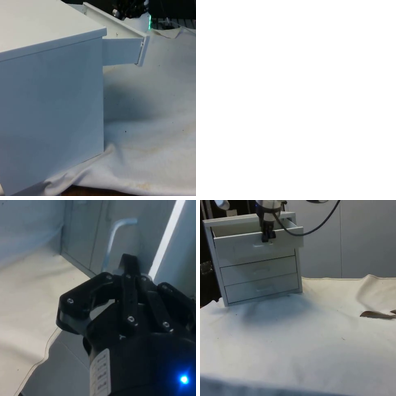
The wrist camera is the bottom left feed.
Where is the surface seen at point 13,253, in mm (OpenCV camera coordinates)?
(-163, -85, 481)

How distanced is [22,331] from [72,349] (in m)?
0.830

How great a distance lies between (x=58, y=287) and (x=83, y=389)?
921 mm

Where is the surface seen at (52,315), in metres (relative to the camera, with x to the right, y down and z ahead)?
(-0.127, 0.050, 0.689)

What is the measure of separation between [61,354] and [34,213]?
113.2 cm

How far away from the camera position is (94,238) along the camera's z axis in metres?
0.473

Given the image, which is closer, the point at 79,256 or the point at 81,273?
the point at 79,256

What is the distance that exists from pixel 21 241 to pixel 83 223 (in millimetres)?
125

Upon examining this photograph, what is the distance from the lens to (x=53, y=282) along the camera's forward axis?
612 millimetres

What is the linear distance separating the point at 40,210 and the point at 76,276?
0.736 ft

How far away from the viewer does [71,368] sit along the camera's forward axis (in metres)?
1.435

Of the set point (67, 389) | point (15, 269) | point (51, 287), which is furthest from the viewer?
point (67, 389)

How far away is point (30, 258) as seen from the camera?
519 mm

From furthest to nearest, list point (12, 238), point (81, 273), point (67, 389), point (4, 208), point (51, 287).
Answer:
1. point (67, 389)
2. point (81, 273)
3. point (51, 287)
4. point (12, 238)
5. point (4, 208)

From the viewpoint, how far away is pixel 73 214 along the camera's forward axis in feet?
1.627

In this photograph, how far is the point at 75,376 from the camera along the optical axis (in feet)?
4.641

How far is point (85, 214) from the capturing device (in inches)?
18.46

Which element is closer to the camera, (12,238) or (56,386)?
(12,238)

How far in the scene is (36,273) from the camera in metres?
0.553

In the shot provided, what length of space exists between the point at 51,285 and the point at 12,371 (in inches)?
11.25

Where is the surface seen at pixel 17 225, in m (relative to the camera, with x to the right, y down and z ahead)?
(-0.146, -0.132, 0.455)

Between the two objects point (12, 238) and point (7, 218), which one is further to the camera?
point (12, 238)

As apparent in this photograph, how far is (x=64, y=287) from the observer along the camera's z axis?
656 millimetres
